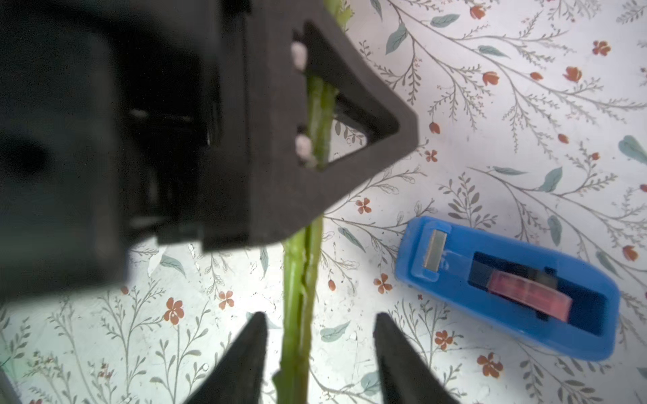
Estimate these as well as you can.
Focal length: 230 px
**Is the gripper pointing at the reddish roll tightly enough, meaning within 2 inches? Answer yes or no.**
No.

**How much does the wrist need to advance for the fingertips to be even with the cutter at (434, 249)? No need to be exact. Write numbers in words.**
Two inches.

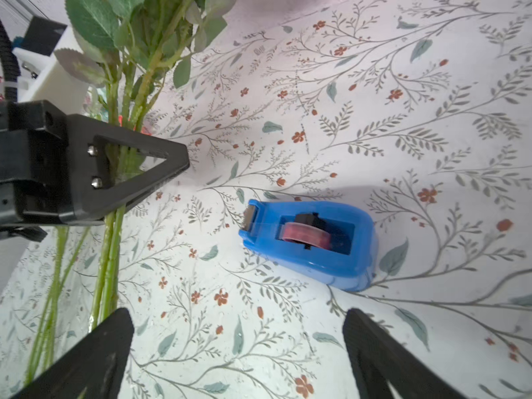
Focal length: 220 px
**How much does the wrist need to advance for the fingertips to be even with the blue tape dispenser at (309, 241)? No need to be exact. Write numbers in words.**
Three inches.

